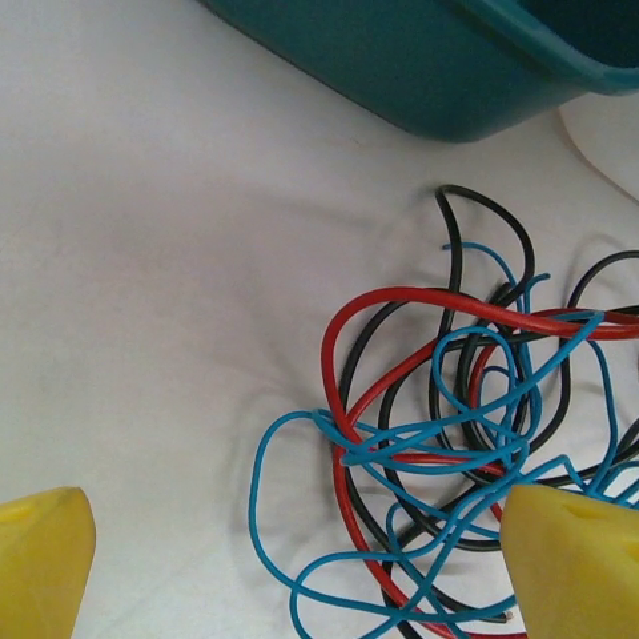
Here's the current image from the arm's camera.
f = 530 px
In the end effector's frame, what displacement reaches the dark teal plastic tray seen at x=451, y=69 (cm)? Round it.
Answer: 4 cm to the right, 7 cm up and 9 cm forward to reach the dark teal plastic tray seen at x=451, y=69.
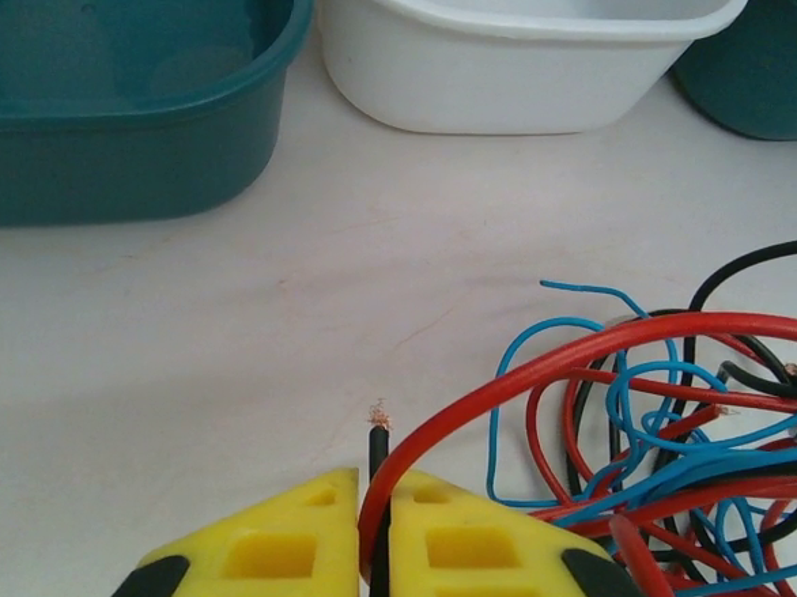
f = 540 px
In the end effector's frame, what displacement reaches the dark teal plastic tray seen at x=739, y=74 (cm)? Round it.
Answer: 16 cm to the right, 6 cm up and 18 cm forward to reach the dark teal plastic tray seen at x=739, y=74.
